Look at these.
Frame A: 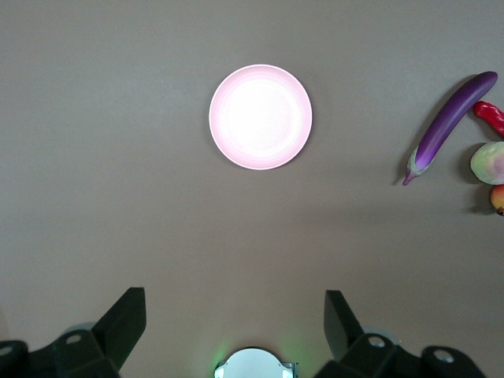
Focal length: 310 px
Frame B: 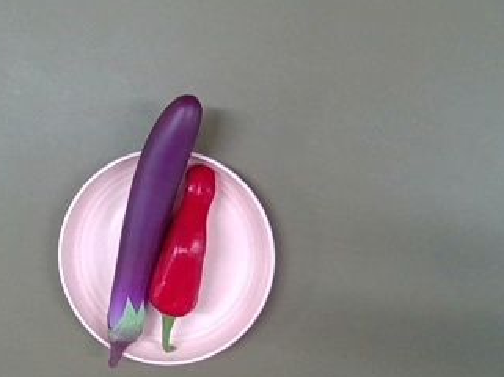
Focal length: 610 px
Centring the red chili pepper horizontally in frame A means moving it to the left.
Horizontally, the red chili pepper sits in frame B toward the left.
